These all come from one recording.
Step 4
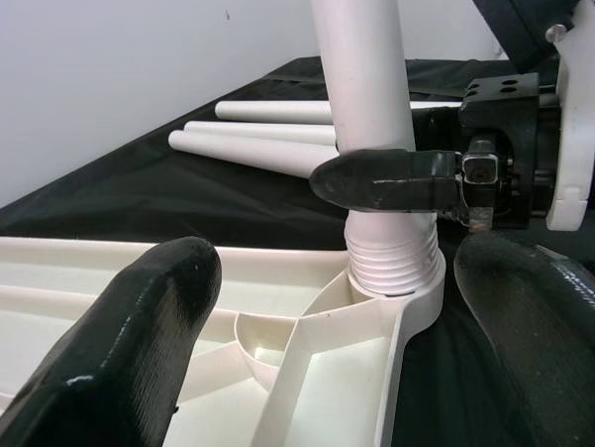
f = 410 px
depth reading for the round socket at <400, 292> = 21 cm.
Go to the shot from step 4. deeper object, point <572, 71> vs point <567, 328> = Point <572, 71>.
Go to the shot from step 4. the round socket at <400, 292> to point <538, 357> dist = 14 cm.
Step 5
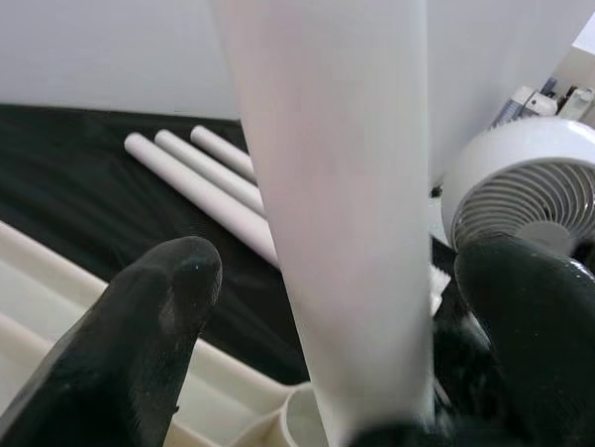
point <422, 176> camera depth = 8 cm.
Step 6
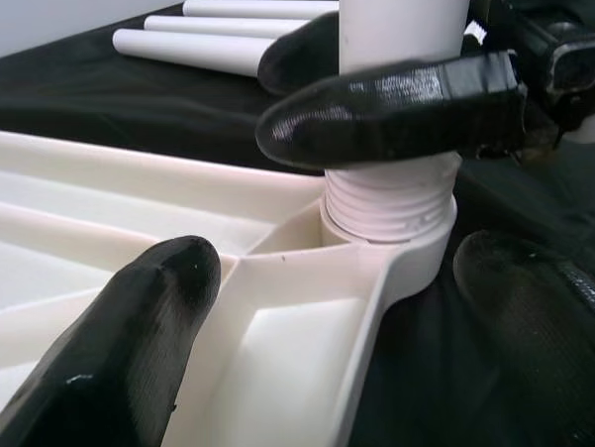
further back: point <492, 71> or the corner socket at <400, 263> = The corner socket at <400, 263>.
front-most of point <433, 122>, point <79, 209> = Point <433, 122>.
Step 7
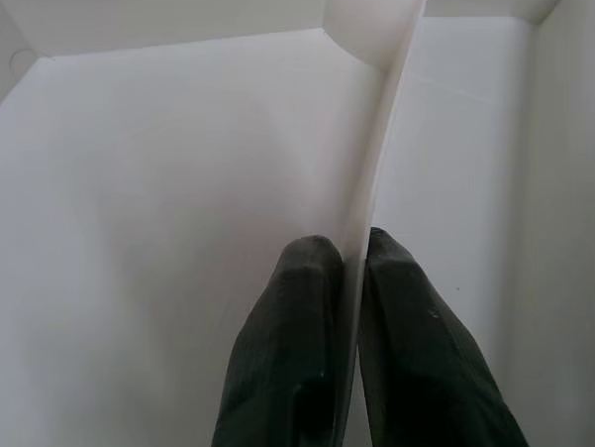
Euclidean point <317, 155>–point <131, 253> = 7 cm.
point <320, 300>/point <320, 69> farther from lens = Point <320, 69>.
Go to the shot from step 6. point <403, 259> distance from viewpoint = 13 cm.
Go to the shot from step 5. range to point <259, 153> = 8 cm.
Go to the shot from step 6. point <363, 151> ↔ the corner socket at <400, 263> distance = 5 cm.
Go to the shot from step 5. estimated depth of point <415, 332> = 9 cm.
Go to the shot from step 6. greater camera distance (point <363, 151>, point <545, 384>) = Point <363, 151>.
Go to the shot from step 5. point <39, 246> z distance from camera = 30 cm.
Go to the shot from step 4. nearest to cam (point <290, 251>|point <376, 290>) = Point <376, 290>.
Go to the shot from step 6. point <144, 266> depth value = 8 cm.
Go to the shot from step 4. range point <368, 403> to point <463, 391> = 5 cm.
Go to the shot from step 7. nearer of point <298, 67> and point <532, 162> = Point <532, 162>.
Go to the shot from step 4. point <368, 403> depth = 18 cm.
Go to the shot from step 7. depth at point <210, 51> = 18 cm.
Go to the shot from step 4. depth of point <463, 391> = 19 cm.
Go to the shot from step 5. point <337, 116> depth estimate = 7 cm.
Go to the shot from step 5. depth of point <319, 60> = 6 cm.
